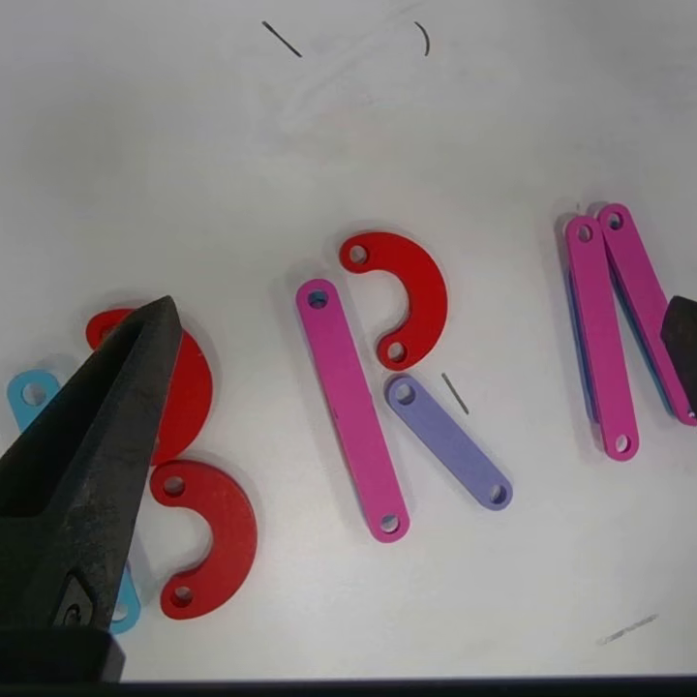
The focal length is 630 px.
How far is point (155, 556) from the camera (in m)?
0.284
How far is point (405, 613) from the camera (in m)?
0.313
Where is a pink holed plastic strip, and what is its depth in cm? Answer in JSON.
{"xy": [333, 351], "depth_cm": 29.3}
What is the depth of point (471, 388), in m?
0.321
